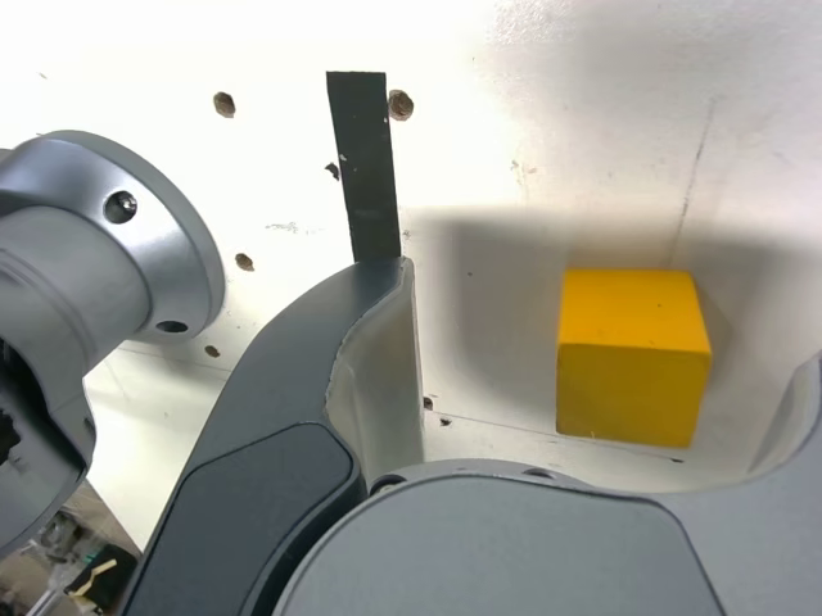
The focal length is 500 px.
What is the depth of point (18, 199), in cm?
19.4
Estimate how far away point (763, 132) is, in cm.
13.1
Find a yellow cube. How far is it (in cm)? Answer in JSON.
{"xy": [632, 340], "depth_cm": 13.8}
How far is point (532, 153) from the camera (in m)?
0.15
